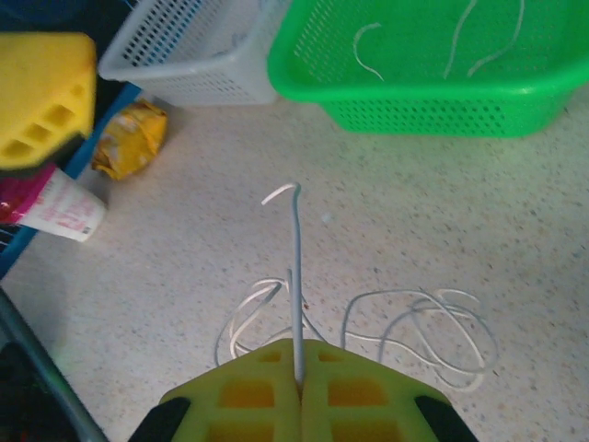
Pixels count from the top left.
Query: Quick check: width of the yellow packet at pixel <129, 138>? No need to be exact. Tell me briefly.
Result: Somewhere near 9 cm.
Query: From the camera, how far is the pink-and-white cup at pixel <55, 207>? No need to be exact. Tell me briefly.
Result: Roughly 44 cm from the viewpoint.
